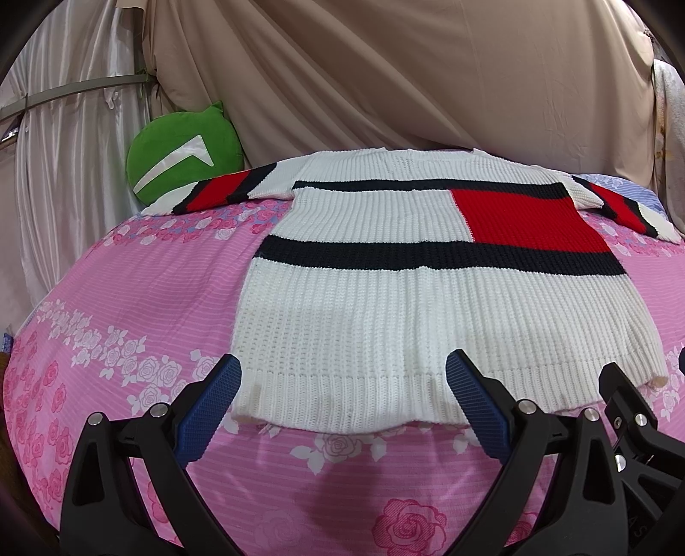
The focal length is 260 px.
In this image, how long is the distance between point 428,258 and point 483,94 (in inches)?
17.79

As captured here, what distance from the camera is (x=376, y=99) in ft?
1.59

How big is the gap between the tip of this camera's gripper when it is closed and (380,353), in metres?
0.05

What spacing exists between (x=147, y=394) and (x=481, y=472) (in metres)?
0.23

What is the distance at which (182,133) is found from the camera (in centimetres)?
52.7

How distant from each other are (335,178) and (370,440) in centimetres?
37.9

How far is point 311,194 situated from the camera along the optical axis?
1.197ft

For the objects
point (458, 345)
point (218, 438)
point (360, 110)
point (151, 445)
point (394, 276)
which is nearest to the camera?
point (151, 445)

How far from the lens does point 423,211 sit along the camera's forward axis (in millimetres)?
308

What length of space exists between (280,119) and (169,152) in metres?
0.31

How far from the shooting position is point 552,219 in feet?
0.87

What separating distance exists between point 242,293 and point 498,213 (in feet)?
1.02

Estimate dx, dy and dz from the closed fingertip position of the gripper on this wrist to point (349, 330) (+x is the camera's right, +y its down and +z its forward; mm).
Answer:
(5, 2, 54)

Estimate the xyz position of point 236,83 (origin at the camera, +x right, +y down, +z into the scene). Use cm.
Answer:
(-26.3, -49.0, 49.0)

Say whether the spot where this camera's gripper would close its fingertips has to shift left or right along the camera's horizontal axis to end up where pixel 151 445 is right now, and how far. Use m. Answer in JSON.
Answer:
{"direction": "left", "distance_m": 0.052}

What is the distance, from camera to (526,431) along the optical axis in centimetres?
5.2

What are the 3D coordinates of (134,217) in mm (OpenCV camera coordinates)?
(-533, -158, 509)

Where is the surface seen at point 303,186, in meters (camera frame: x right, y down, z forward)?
(-0.060, -0.144, 0.392)

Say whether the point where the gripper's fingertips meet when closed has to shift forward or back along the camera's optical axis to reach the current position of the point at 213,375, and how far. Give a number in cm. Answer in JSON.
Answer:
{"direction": "back", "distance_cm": 4.4}

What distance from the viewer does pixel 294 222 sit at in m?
0.31

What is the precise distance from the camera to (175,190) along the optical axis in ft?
1.72

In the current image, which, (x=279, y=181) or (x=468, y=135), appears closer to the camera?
(x=279, y=181)

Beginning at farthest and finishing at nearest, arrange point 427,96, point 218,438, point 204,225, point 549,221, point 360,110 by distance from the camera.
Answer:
point 360,110
point 427,96
point 204,225
point 549,221
point 218,438

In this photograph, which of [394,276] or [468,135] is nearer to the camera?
[394,276]

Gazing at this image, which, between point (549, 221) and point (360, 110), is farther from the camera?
point (360, 110)

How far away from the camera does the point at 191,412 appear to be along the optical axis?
0.217 ft

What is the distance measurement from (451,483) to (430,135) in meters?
0.63
